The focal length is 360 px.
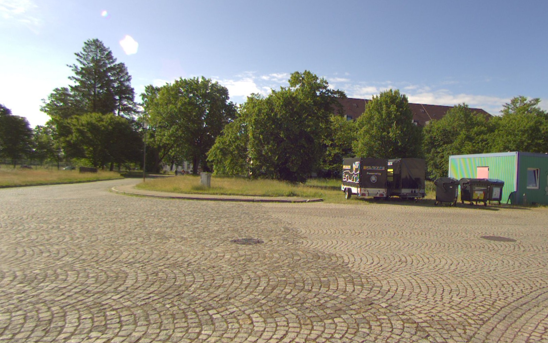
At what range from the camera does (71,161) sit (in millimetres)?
72595

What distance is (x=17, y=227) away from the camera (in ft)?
28.3

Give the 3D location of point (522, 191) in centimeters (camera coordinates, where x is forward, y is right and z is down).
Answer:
(2005, 1453, 112)

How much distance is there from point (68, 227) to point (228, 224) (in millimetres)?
3671

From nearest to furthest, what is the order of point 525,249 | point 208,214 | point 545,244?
1. point 525,249
2. point 545,244
3. point 208,214

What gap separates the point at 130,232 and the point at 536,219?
14.0 meters

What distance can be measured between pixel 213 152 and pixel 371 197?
73.6 feet

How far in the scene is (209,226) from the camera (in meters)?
9.33

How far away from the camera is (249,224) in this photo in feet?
32.4

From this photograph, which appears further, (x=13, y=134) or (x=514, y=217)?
(x=13, y=134)

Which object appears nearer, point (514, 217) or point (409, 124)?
point (514, 217)

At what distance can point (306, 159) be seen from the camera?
37854mm

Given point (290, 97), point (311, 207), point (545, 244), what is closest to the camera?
point (545, 244)

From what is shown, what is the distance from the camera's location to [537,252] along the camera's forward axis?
279 inches

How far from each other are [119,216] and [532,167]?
22.3 meters

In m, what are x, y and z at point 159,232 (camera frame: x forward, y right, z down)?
(8.38, -2.57, 1.33)

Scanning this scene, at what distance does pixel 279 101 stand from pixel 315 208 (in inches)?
979

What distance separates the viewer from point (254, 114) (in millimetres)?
37501

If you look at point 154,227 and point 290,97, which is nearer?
point 154,227

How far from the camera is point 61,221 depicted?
31.0 ft

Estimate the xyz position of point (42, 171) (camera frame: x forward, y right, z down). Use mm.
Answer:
(39523, -24093, 34)

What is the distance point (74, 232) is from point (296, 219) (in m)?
5.73

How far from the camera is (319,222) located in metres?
10.4
